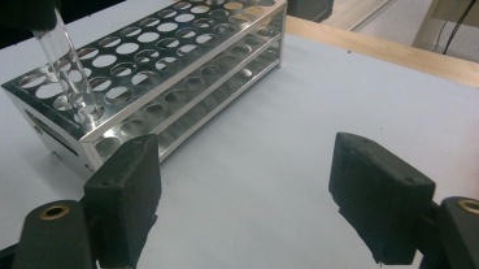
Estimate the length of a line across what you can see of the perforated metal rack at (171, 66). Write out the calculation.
Real size ≈ 11.9 cm
Opposite edges: (133, 22), (187, 137)
Apparent size = √((187 − 133)² + (137 − 22)²) = 127 px
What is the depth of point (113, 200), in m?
0.066
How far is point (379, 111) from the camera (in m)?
0.277
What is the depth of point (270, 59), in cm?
32.2
